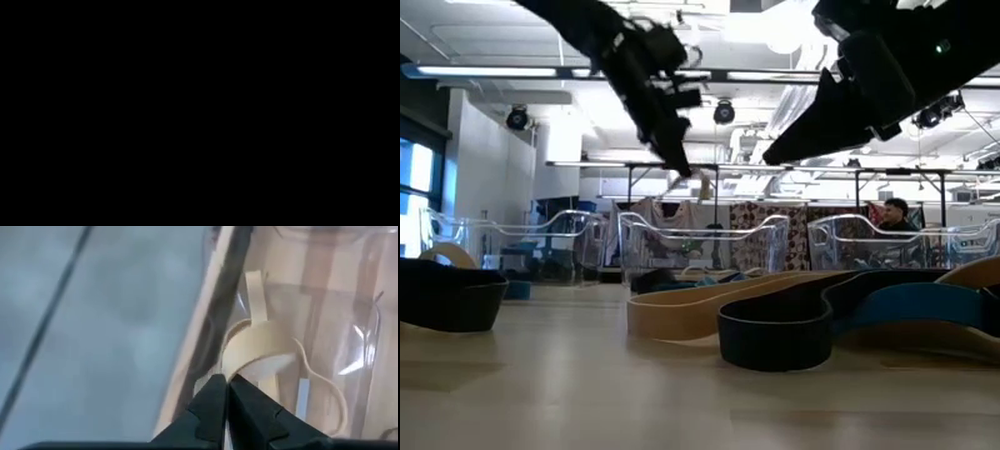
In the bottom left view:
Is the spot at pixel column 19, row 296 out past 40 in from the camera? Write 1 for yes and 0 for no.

1

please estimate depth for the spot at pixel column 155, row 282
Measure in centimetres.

The depth is 145.4 cm.

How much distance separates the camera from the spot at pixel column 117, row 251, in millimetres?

1606 mm, roughly.

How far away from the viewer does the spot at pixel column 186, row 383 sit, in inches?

Roughly 11.2 in.

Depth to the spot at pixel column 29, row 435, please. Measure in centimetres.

Depth: 142.0 cm.

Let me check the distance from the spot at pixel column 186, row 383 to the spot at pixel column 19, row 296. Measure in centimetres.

I get 188.8 cm.

